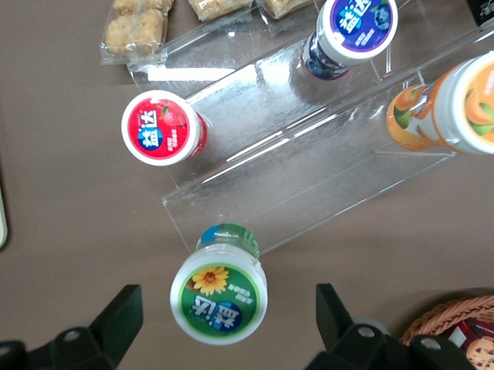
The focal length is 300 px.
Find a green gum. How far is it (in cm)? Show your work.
Pixel: (218, 297)
Edge pixels: (172, 284), (266, 284)
Apparent size = 266 − 172 = 94 px
Real size ≈ 5.2 cm
Depth = focal length × real size / apparent size = 300 × 5.2 / 94 = 16.6 cm
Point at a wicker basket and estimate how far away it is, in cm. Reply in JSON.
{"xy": [443, 327], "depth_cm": 35.0}
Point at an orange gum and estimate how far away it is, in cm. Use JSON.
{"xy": [451, 106], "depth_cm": 15.7}
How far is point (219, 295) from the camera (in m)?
0.163
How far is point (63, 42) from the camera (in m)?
0.372
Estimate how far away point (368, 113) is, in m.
0.237
